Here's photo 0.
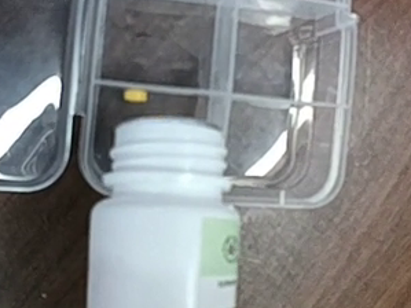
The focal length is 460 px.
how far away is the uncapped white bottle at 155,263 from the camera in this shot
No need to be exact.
about 3 inches
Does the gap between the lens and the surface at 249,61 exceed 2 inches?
yes
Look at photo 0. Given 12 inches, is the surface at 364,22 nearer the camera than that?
yes
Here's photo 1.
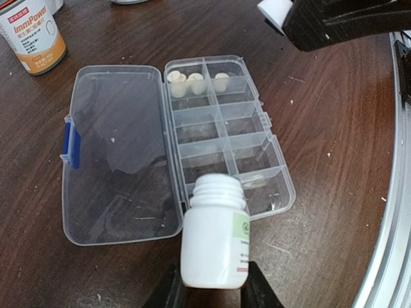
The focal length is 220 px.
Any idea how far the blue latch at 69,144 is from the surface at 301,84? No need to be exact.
about 8 inches
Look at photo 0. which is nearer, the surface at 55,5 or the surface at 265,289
the surface at 55,5
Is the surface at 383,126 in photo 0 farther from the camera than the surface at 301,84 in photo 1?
no
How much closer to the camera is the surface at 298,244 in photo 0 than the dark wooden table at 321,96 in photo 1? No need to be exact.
2 inches
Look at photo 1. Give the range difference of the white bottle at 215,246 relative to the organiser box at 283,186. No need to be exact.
about -3 inches
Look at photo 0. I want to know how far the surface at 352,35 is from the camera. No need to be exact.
about 5 inches
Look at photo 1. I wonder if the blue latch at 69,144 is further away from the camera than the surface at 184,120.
no
